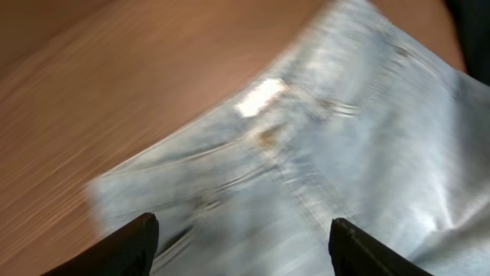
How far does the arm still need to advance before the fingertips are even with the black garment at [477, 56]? 231 mm
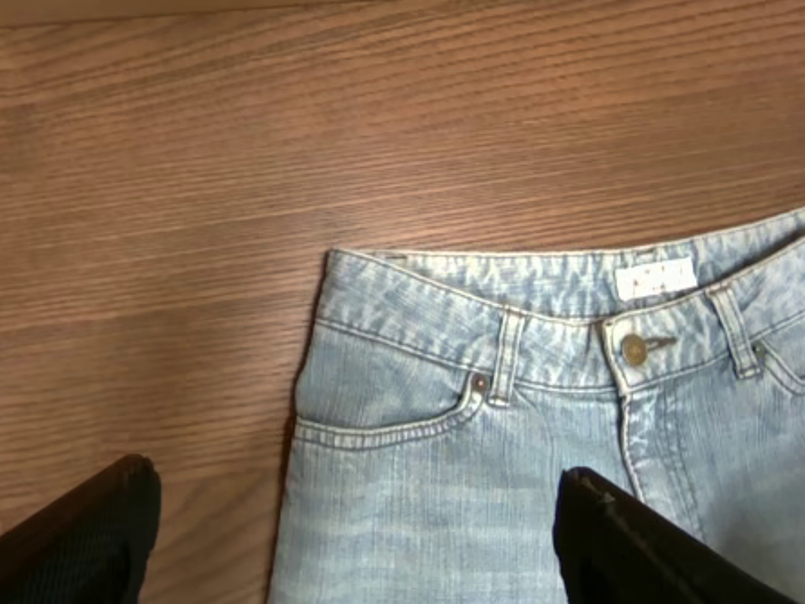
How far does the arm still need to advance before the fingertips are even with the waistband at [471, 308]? 218 mm
